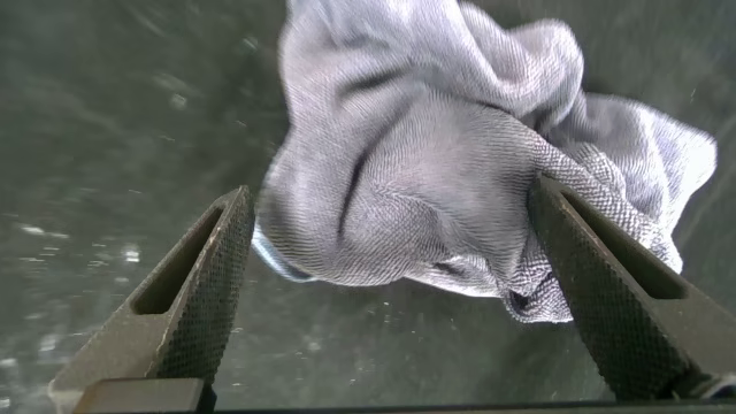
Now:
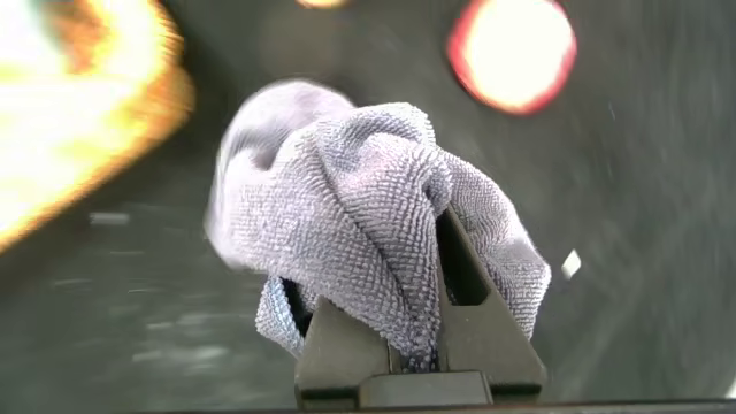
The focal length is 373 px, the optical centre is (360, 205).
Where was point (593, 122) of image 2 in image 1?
out of view
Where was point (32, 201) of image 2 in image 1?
out of view
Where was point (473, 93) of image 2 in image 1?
out of view
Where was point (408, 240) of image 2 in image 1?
moved
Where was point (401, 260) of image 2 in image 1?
moved
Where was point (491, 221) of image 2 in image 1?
moved
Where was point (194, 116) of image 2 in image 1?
out of view
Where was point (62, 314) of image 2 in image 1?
out of view
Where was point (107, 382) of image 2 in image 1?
out of view
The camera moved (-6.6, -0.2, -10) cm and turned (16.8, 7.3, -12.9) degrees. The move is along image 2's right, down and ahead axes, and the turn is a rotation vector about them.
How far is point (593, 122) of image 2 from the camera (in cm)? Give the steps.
Same point in image 1: out of view, so can't triangulate
Estimated depth: about 31.0 cm
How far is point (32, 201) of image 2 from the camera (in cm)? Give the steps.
Same point in image 1: out of view, so can't triangulate
Estimated depth: about 18.0 cm
